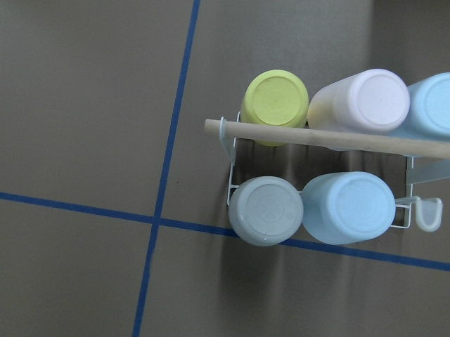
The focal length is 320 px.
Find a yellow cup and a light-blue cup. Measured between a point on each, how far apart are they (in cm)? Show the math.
Yellow cup: pixel (275, 100), depth ~ 29.0 cm
Light-blue cup: pixel (349, 206), depth ~ 27.2 cm
Offset across the image ~ 11.0 cm
Depth offset = 29.0 - 27.2 = 1.8 cm
Straight-line distance = sqrt(offset across the image**2 + depth offset**2) = sqrt(11.0**2 + 1.8**2) = 11.1 cm
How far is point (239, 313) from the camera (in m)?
0.420
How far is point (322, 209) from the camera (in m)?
0.282
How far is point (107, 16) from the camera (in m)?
0.499
